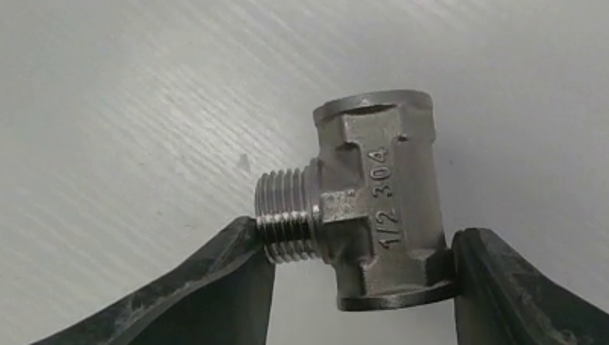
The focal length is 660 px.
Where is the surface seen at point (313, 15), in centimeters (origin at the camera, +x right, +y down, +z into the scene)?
(0.3, -4.7, 19.5)

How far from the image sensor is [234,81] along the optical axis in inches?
7.95

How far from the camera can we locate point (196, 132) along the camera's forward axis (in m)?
0.207

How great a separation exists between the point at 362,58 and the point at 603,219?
91mm

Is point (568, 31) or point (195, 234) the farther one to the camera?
point (195, 234)

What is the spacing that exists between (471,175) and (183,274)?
0.117 metres

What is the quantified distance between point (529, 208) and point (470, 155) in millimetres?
26

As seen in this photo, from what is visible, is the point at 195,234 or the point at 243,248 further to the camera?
the point at 195,234

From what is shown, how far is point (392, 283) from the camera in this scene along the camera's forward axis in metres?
0.130

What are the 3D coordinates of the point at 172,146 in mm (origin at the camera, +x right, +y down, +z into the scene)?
(-40, -8, 209)

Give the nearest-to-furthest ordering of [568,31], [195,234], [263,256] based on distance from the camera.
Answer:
[263,256]
[568,31]
[195,234]

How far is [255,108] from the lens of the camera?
8.00 inches

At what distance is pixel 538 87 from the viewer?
0.629ft

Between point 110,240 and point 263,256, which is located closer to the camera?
point 263,256

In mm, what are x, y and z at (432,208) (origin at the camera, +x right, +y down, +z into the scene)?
(27, 8, 136)

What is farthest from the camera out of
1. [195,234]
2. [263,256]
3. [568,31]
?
[195,234]

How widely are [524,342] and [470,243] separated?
0.042 meters

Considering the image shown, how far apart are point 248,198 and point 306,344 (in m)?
0.053

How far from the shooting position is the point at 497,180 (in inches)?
7.85

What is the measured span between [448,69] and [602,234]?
2.85 inches

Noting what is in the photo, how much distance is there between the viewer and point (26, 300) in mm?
227

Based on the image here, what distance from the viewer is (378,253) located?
5.13 inches

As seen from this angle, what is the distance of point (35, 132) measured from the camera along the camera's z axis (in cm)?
21.3
